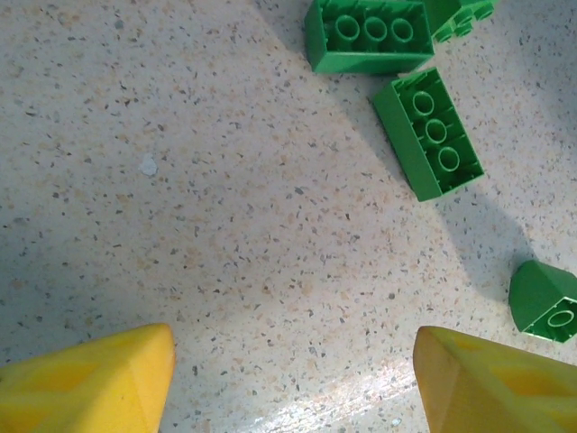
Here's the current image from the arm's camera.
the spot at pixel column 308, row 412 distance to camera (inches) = 6.5
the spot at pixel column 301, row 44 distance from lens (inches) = 7.6
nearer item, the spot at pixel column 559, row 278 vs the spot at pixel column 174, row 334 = spot at pixel column 174, row 334
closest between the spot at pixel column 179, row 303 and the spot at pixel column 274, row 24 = spot at pixel column 179, row 303
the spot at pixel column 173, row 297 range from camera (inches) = 6.2
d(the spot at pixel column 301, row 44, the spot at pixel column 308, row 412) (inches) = 7.5
